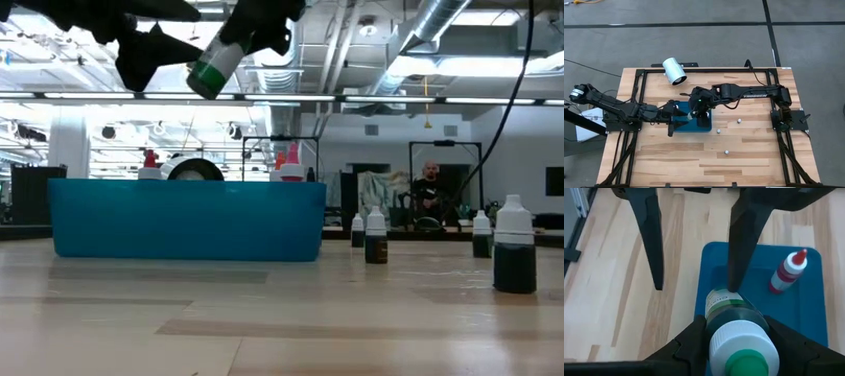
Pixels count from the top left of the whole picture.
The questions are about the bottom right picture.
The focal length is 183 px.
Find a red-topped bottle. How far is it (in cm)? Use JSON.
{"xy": [787, 272], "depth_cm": 25.5}
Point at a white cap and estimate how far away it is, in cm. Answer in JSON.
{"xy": [739, 336], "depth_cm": 6.6}
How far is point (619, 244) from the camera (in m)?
0.383
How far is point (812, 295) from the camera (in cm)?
29.0
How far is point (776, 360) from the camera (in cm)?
7.0
